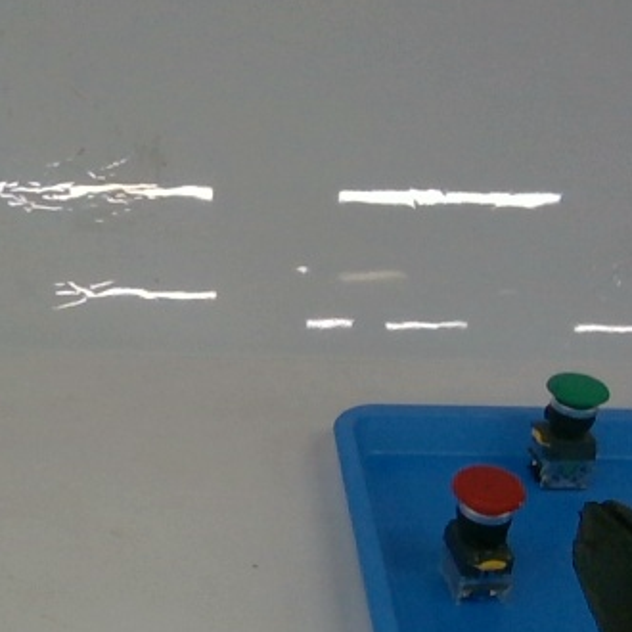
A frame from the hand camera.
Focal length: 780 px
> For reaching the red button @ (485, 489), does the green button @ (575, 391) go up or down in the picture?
down
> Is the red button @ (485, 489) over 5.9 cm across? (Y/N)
N.
